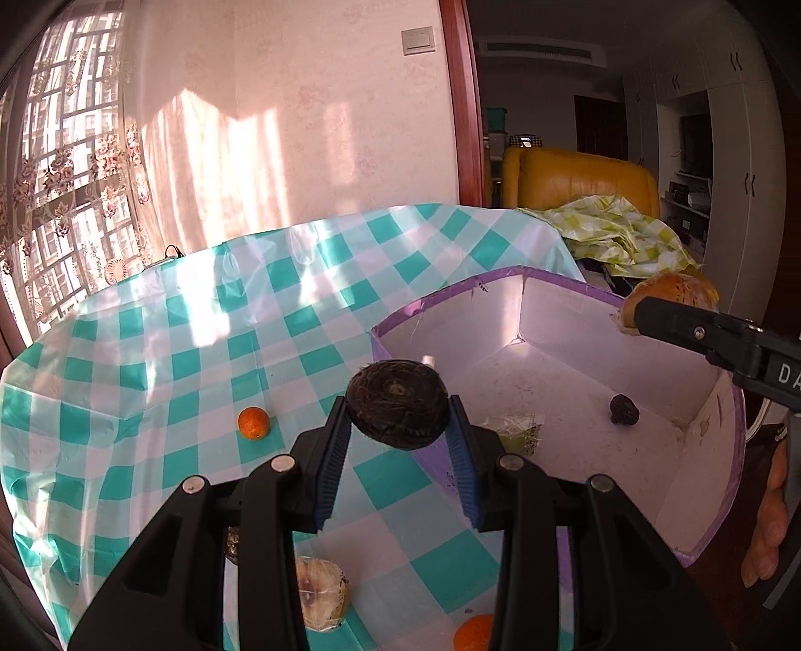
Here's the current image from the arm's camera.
Prompt: Suppose something hits the dark round fruit @ (x=396, y=401) on the side opposite the orange @ (x=254, y=421). Does the dark round fruit @ (x=396, y=401) move right or left in the image?
Response: left

Prompt: If an ultrasonic sensor beside the lens pinged both, which echo would return first: the orange @ (x=254, y=421) or the dark round fruit @ (x=396, y=401)?
Response: the dark round fruit

Prompt: If this photo were cropped to just its left half, would most of the orange @ (x=254, y=421) survive the crop?
Response: yes

